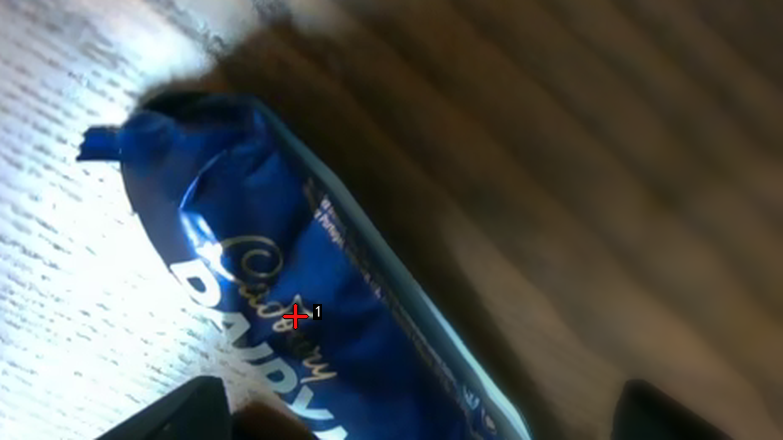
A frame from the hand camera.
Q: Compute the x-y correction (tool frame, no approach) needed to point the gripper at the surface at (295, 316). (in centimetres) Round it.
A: left by 2 centimeters / up by 2 centimeters
